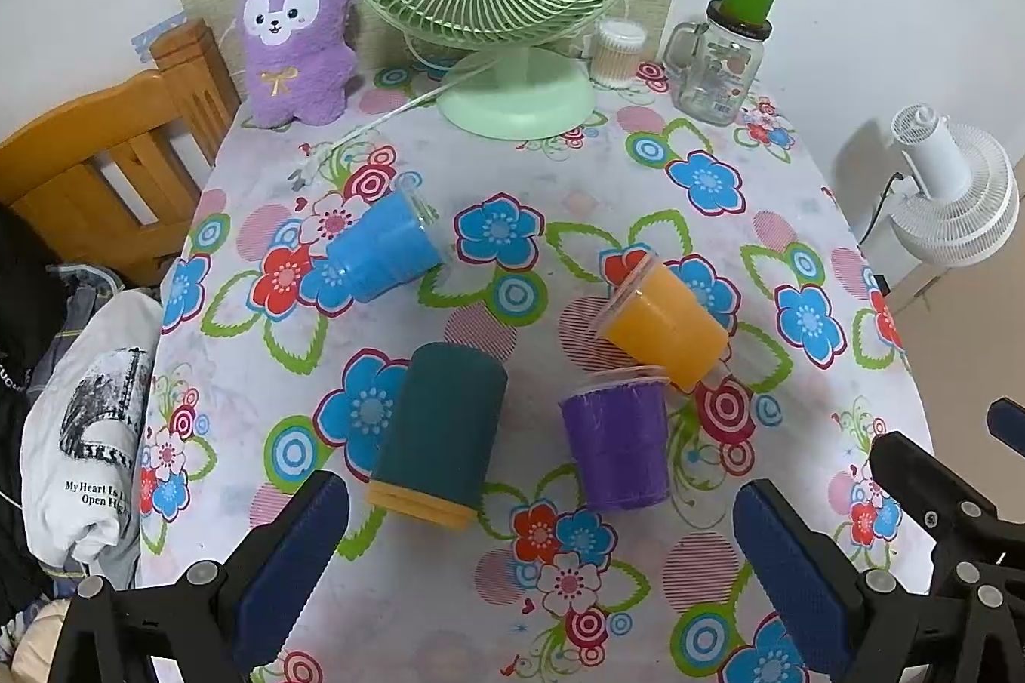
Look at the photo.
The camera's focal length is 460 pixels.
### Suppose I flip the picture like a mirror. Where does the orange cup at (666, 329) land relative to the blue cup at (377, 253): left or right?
left

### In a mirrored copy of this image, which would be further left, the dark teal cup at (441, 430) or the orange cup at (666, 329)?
the orange cup

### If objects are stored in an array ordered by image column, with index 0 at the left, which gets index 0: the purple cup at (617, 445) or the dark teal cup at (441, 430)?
the dark teal cup

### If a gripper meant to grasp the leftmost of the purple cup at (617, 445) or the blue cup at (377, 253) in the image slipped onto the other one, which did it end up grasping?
the purple cup

